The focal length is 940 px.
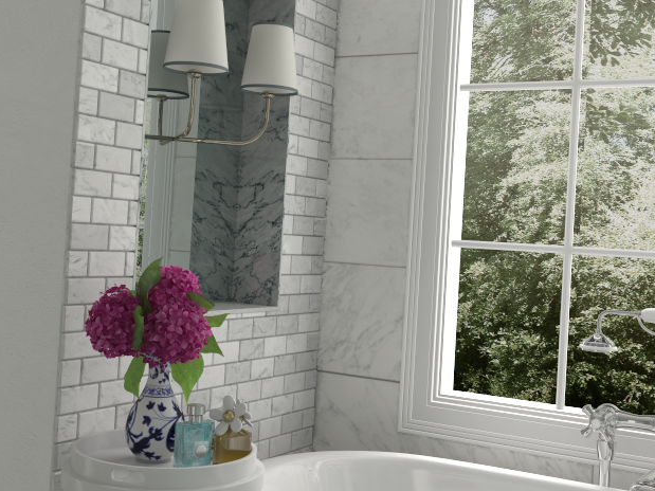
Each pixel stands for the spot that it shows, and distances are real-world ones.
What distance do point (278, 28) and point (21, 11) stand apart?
79 cm

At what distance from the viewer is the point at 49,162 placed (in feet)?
7.64

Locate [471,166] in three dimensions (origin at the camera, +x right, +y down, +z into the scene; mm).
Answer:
(1309, -717, 8487)

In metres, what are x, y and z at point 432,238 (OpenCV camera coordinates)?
(0.35, -0.02, 3.12)

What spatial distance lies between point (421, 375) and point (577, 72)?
110cm

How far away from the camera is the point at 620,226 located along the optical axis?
780 cm

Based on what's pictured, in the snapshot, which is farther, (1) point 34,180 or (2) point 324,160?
(2) point 324,160

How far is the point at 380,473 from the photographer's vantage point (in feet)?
9.19

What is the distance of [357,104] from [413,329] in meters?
0.81

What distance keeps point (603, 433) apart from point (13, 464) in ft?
5.07

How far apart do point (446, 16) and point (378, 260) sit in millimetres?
855

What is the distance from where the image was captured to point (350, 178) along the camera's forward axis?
10.8 ft

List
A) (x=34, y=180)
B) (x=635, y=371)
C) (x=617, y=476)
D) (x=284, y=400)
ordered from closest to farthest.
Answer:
(x=34, y=180), (x=617, y=476), (x=284, y=400), (x=635, y=371)

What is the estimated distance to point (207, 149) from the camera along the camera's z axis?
3028mm

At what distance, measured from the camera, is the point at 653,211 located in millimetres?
7665

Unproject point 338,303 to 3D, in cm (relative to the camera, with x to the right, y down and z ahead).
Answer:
(4, 20, 329)

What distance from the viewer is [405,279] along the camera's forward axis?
124 inches

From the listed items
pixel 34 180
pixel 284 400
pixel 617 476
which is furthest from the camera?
pixel 284 400

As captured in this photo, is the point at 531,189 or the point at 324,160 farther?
the point at 531,189

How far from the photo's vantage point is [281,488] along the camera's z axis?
2608 millimetres

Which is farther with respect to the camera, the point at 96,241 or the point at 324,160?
the point at 324,160

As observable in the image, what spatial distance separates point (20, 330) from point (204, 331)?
0.56m

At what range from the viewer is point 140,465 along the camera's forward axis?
84.0 inches
